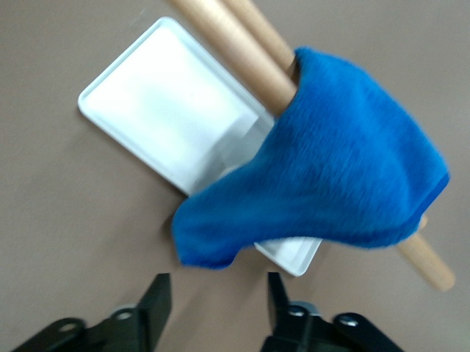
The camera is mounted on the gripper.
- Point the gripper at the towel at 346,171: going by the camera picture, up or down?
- Up
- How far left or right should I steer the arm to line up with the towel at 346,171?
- 59 millimetres right
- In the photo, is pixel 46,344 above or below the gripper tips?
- Below
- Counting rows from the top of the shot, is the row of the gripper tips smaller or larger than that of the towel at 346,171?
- Larger
